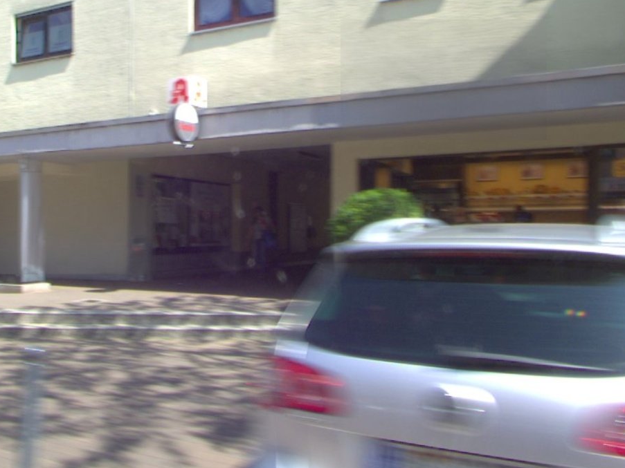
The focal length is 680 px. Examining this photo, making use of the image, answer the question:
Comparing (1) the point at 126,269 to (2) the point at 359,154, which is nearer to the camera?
(2) the point at 359,154

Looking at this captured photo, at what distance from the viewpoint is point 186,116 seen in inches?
442

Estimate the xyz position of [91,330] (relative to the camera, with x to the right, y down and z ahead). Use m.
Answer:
(-2.89, 1.23, 8.59)

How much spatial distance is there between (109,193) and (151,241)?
1.47 m

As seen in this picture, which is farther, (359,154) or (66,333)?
(359,154)

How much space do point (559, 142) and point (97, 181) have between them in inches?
389

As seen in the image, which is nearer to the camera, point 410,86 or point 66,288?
point 410,86

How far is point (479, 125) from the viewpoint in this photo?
36.2ft

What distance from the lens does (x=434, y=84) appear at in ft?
33.2

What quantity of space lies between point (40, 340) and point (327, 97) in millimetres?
7114

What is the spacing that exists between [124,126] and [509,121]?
6481mm

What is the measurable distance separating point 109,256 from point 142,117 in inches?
123

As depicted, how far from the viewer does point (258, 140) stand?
12.1m

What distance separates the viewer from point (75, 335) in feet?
28.2

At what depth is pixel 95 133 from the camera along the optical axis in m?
12.5

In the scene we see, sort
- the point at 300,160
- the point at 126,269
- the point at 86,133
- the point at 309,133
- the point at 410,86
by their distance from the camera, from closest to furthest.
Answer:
1. the point at 410,86
2. the point at 309,133
3. the point at 86,133
4. the point at 126,269
5. the point at 300,160

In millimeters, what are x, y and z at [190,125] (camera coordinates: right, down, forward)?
(-2067, -1788, 11413)

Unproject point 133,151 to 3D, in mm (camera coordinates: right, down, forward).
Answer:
(-3569, -1604, 13233)

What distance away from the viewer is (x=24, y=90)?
1587cm

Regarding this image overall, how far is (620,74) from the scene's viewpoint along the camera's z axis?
945cm

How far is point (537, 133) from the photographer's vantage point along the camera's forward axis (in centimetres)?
1183

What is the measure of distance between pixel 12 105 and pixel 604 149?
42.2 ft

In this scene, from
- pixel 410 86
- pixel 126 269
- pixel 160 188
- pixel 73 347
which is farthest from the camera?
pixel 160 188
